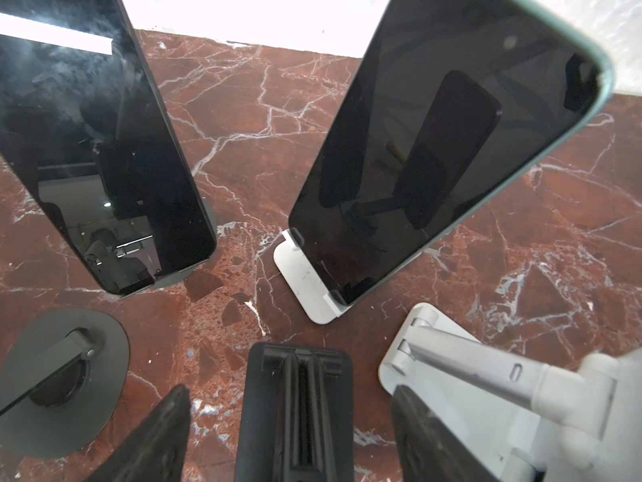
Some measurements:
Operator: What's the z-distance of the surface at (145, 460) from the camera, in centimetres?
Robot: Approximately 6.0cm.
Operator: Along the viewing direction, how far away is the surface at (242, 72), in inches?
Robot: 11.3in from the camera.
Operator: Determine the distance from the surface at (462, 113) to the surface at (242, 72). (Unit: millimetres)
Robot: roughly 267mm
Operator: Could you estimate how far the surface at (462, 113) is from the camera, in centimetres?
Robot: 9.6cm, roughly.
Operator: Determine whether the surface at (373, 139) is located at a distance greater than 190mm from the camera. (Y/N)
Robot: N.
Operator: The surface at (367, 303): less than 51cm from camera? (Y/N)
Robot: Y.
